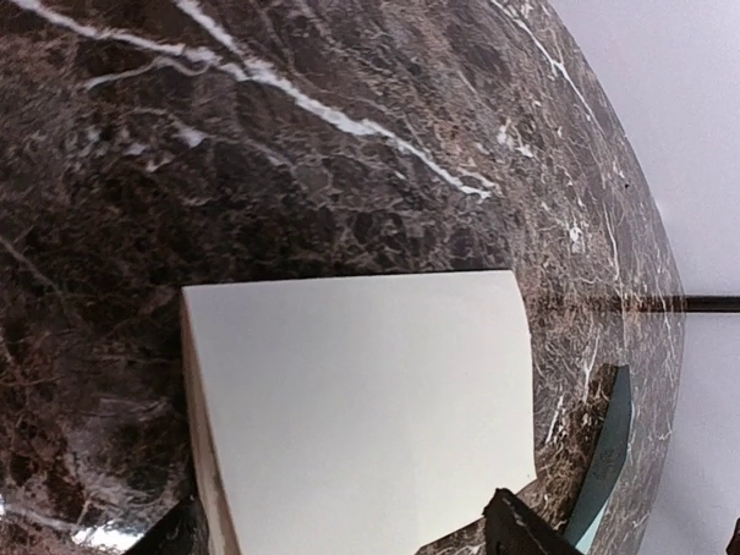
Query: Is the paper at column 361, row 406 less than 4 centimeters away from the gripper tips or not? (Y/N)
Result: N
